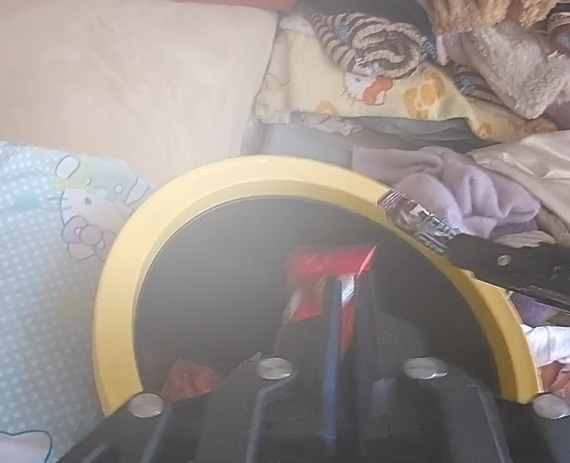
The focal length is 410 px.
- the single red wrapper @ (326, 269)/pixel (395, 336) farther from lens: the single red wrapper @ (326, 269)
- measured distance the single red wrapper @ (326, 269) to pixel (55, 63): 431 mm
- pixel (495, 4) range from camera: 575 mm
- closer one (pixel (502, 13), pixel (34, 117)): pixel (34, 117)
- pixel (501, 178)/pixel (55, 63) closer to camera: pixel (55, 63)
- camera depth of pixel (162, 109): 393 mm
